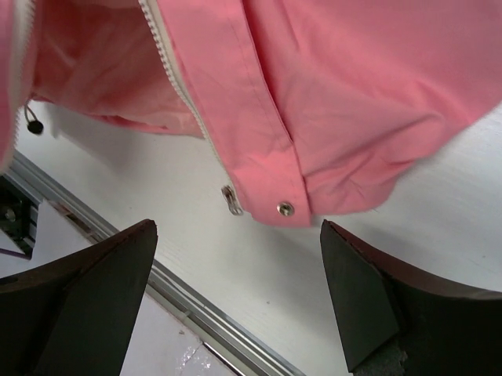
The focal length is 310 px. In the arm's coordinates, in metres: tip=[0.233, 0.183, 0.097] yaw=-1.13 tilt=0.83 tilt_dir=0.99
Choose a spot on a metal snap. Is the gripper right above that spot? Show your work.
Metal snap: pixel (285, 207)
Spot straight below the gripper: (284, 203)
Error right in the picture ≈ -0.001 m
Error up in the picture ≈ -0.004 m
Picture right, in the arm's axes = (cos(yaw), sin(yaw)) = (cos(-1.13), sin(-1.13)) = (0.427, -0.904)
Picture up, in the arm's axes = (-sin(yaw), cos(yaw)) = (0.904, 0.427)
Move = error right × picture right + error up × picture up = -0.001 × (0.427, -0.904) + (-0.004) × (0.904, 0.427) = (-0.004, -0.001) m
Goal = tip + move = (0.233, 0.183) + (-0.004, -0.001) = (0.229, 0.182) m
Distance to move = √((-0.004)² + (-0.001)²) = 0.004 m
Lined up (within 0.02 m)? 0.004 < 0.02, so yes
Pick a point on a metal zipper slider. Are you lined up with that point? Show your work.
Metal zipper slider: pixel (225, 188)
Spot straight below the gripper: (284, 203)
Error right in the picture ≈ -0.063 m
Error up in the picture ≈ -0.001 m
Picture right, in the arm's axes = (cos(yaw), sin(yaw)) = (cos(-1.13), sin(-1.13)) = (0.427, -0.904)
Picture up, in the arm's axes = (-sin(yaw), cos(yaw)) = (0.904, 0.427)
Move = error right × picture right + error up × picture up = -0.063 × (0.427, -0.904) + (-0.001) × (0.904, 0.427) = (-0.028, 0.057) m
Goal = tip + move = (0.233, 0.183) + (-0.028, 0.057) = (0.205, 0.240) m
Distance to move = √((-0.028)² + 0.057²) = 0.064 m
Lined up (within 0.02 m)? 0.064 ≥ 0.02, so no
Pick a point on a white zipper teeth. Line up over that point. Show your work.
White zipper teeth: pixel (149, 12)
Spot straight below the gripper: (284, 203)
Error right in the picture ≈ -0.041 m
Error up in the picture ≈ 0.099 m
Picture right, in the arm's axes = (cos(yaw), sin(yaw)) = (cos(-1.13), sin(-1.13)) = (0.427, -0.904)
Picture up, in the arm's axes = (-sin(yaw), cos(yaw)) = (0.904, 0.427)
Move = error right × picture right + error up × picture up = -0.041 × (0.427, -0.904) + 0.099 × (0.904, 0.427) = (0.072, 0.079) m
Goal = tip + move = (0.233, 0.183) + (0.072, 0.079) = (0.305, 0.262) m
Distance to move = √(0.072² + 0.079²) = 0.107 m
Lined up already (within 0.02 m)? 0.107 ≥ 0.02, so no
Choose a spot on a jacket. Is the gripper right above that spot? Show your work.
Jacket: pixel (318, 98)
Spot straight below the gripper: (284, 203)
Error right in the picture ≈ 0.024 m
Error up in the picture ≈ 0.063 m
Picture right, in the arm's axes = (cos(yaw), sin(yaw)) = (cos(-1.13), sin(-1.13)) = (0.427, -0.904)
Picture up, in the arm's axes = (-sin(yaw), cos(yaw)) = (0.904, 0.427)
Move = error right × picture right + error up × picture up = 0.024 × (0.427, -0.904) + 0.063 × (0.904, 0.427) = (0.067, 0.005) m
Goal = tip + move = (0.233, 0.183) + (0.067, 0.005) = (0.300, 0.188) m
Distance to move = √(0.067² + 0.005²) = 0.067 m
Lined up (within 0.02 m)? 0.067 ≥ 0.02, so no
